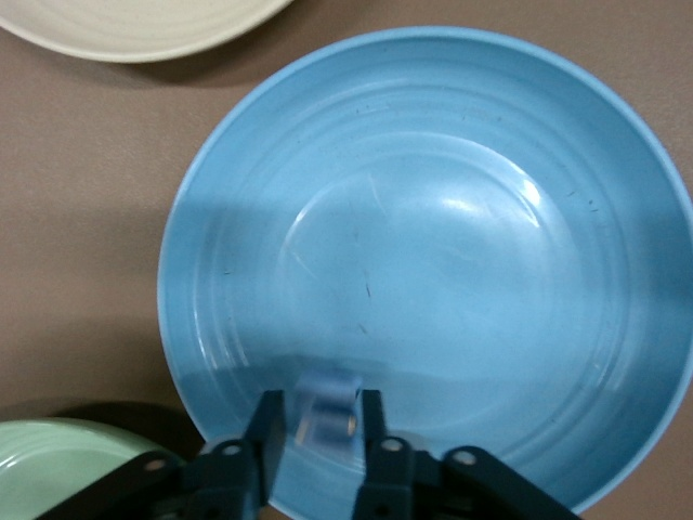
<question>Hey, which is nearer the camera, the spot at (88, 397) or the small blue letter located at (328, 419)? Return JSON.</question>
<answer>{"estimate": "small blue letter located at (328, 419)"}</answer>
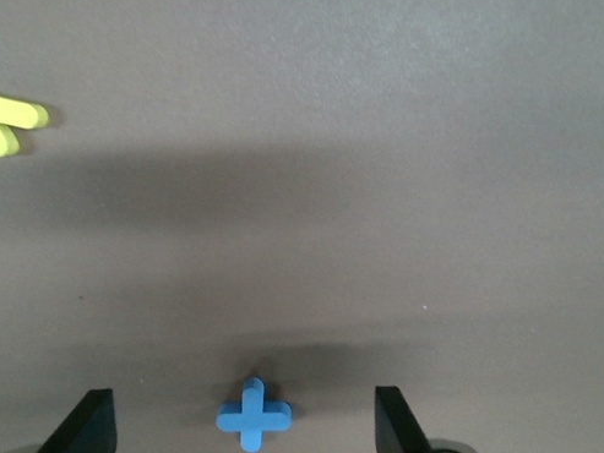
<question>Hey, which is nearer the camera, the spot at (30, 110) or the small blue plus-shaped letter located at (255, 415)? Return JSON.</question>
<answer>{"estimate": "spot at (30, 110)"}</answer>
